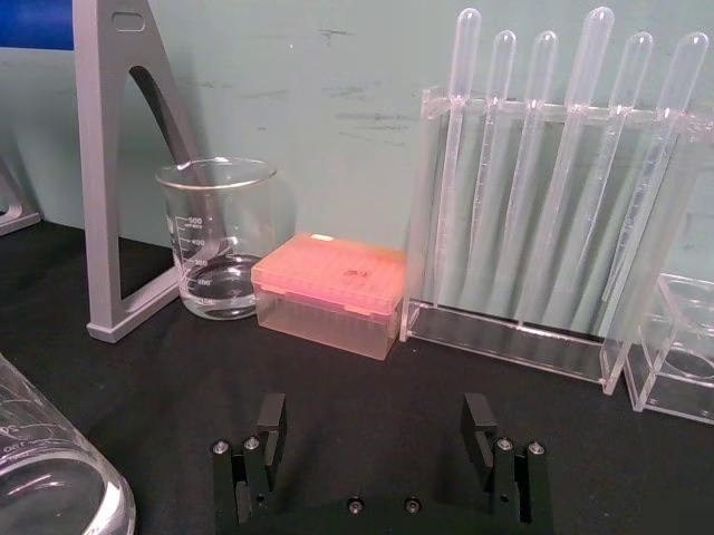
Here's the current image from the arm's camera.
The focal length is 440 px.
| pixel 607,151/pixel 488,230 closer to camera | pixel 607,151 |
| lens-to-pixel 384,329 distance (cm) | 32 |
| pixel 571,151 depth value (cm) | 31 |
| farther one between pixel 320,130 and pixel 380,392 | pixel 320,130 |
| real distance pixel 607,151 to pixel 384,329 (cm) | 20 |
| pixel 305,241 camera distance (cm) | 39 |
